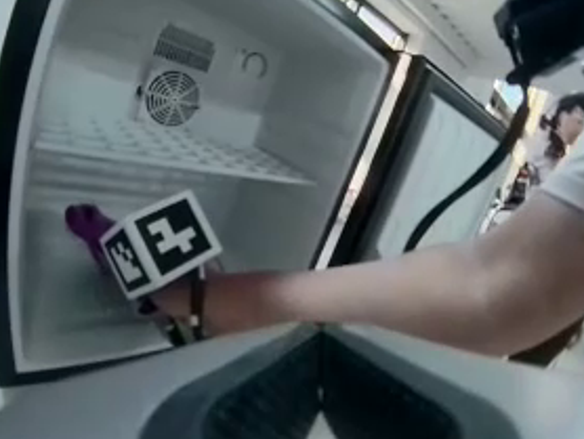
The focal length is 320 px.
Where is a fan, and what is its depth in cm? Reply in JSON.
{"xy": [171, 91], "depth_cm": 39.9}
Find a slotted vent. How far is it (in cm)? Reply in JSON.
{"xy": [179, 47], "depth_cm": 38.4}
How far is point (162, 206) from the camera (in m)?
0.25
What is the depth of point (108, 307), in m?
0.32
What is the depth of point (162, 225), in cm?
24.6
